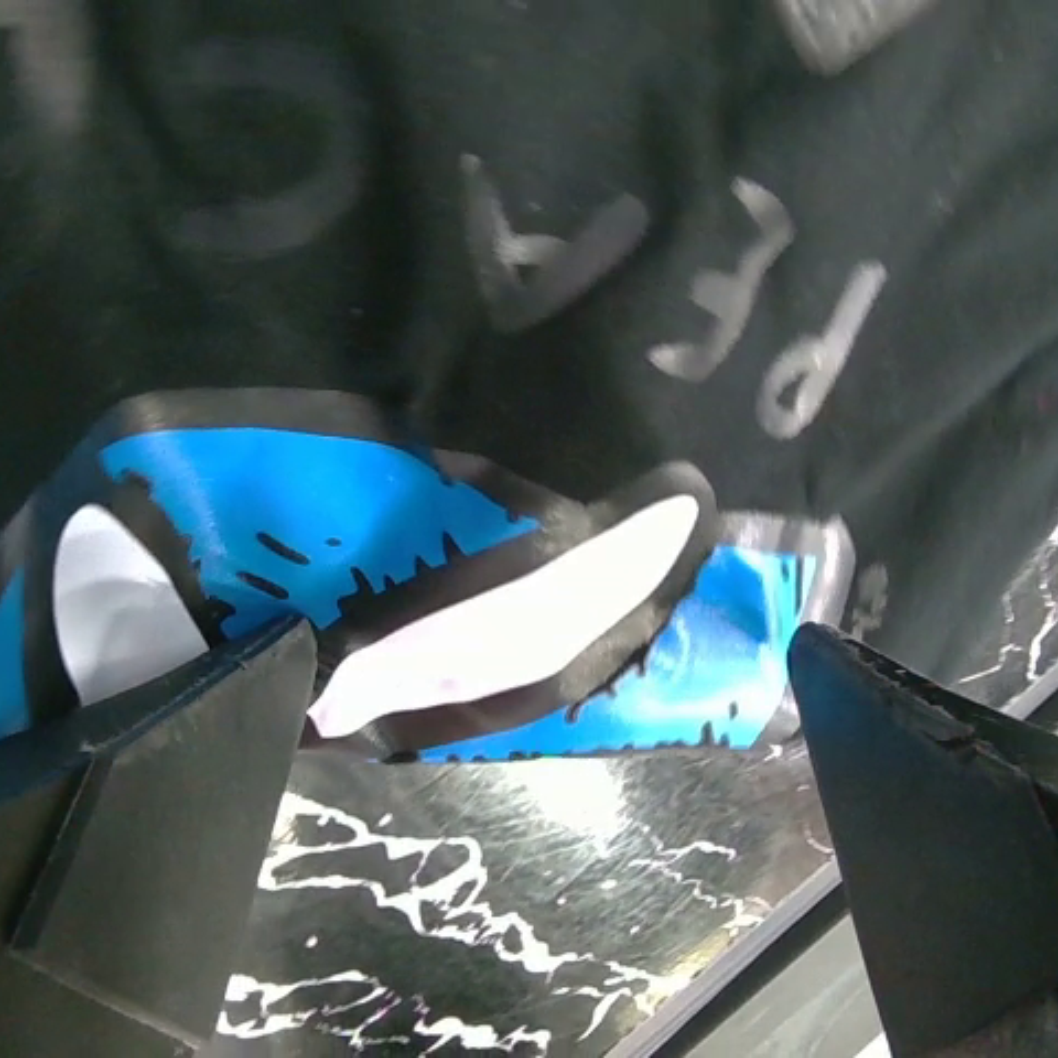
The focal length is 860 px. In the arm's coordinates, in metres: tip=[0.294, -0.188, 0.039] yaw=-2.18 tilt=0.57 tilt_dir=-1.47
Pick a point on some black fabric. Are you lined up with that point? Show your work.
Black fabric: at (115, 199)
Going straight down, the gripper lands at: (500, 591)
Error right in the picture: about -0.053 m
Error up in the picture: about 0.072 m
Picture right, in the arm's axes = (cos(yaw), sin(yaw)) = (cos(-2.18), sin(-2.18)) = (-0.572, -0.820)
Picture up, in the arm's axes = (-sin(yaw), cos(yaw)) = (0.820, -0.572)
Move = error right * picture right + error up * picture up = -0.053 * (-0.572, -0.820) + 0.072 * (0.820, -0.572) = (0.089, 0.002) m
New position = tip + move = (0.294, -0.188) + (0.089, 0.002) = (0.383, -0.186) m
Length of the move = sqrt(0.089^2 + 0.002^2) = 0.089 m
Lined up (within 0.02 m)? 0.089 >= 0.02, so no
